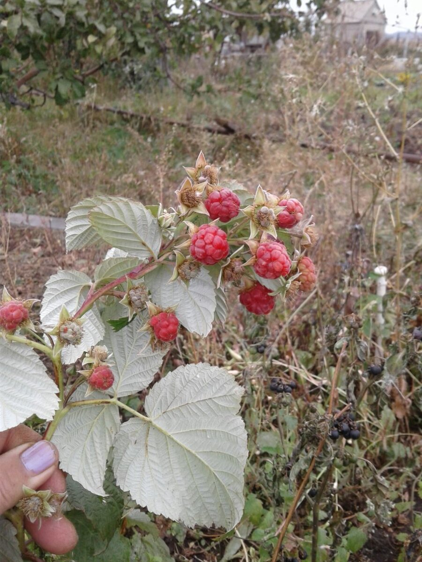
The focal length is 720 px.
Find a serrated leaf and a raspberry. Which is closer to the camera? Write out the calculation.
Serrated leaf: at (186, 449), depth ≈ 34.5 cm
Raspberry: at (209, 245), depth ≈ 30.7 cm
Depths: 30.7 < 34.5
Answer: raspberry
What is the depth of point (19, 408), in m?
0.308
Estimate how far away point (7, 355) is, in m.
0.315
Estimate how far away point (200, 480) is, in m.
0.342
